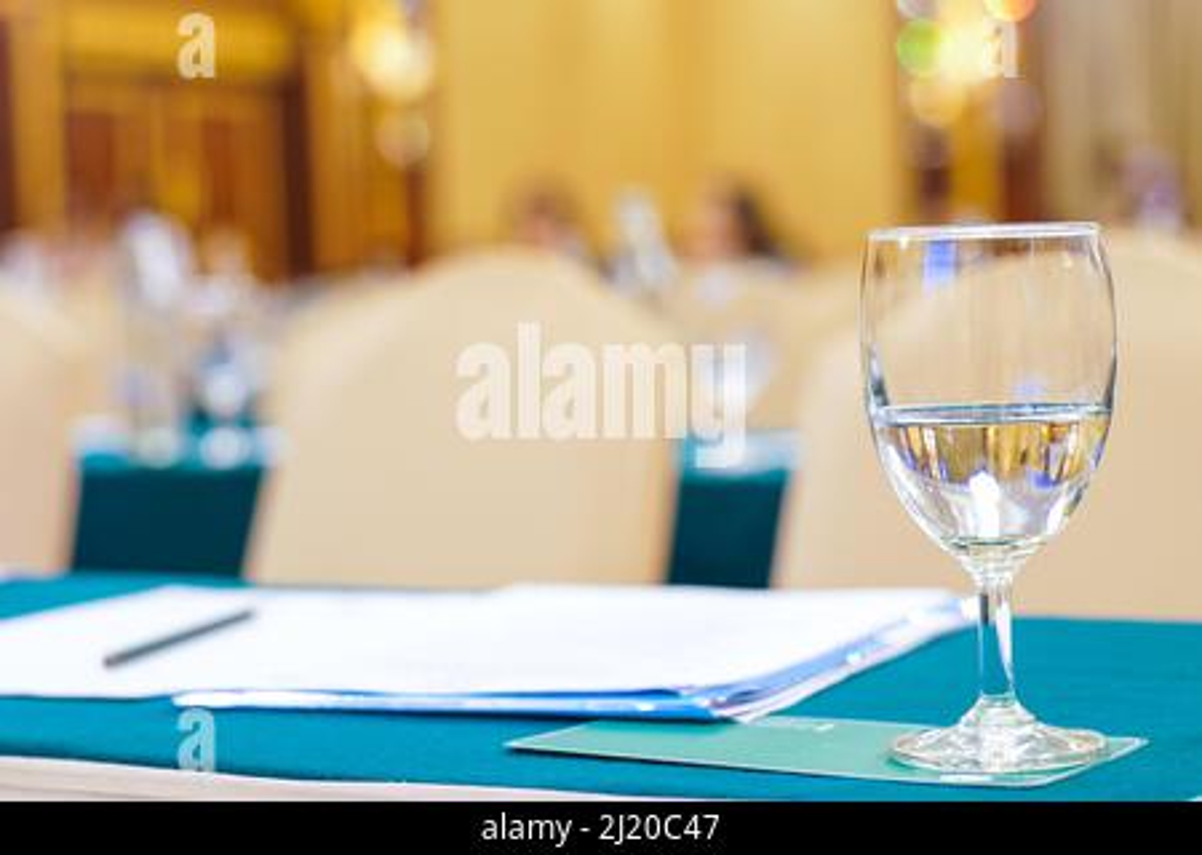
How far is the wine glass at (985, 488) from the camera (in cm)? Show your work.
Edges: (989, 224), (989, 774)
True span ≈ 19.0 cm
Apparent span = 774 - 224 = 550 px
Focal length ≈ 3210 px
Distance = focal length · true span / apparent span = 3210 · 19.0 / 550 = 110.9 cm
